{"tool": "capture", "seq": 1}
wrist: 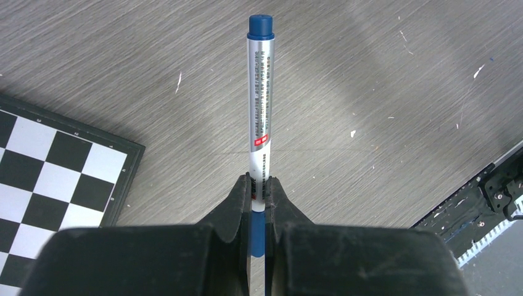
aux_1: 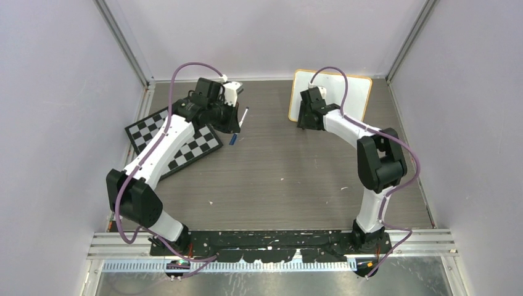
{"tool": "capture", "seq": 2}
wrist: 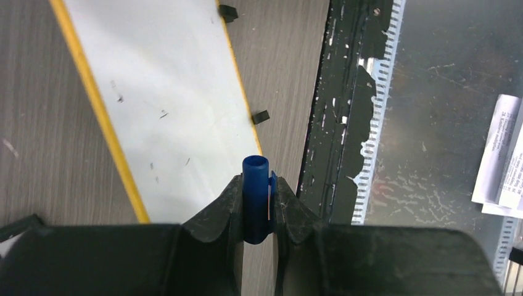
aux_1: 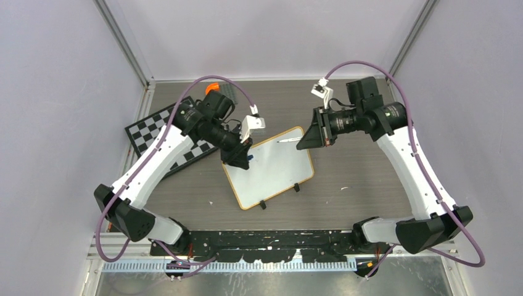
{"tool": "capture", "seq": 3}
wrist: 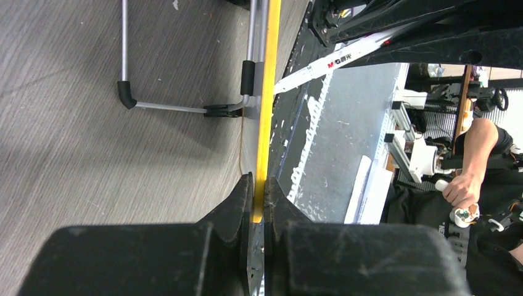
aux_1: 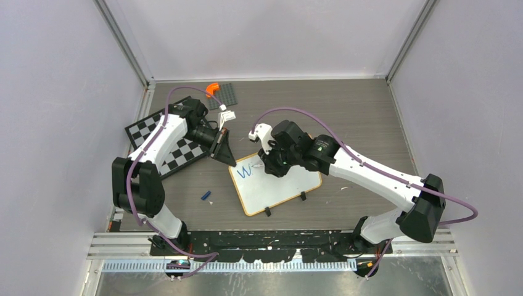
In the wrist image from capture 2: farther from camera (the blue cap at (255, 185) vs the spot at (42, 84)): spot at (42, 84)
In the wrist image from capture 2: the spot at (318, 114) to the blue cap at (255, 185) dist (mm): 325
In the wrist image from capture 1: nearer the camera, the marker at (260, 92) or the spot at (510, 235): marker at (260, 92)
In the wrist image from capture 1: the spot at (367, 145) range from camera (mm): 383
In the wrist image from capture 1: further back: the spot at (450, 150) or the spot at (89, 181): spot at (450, 150)
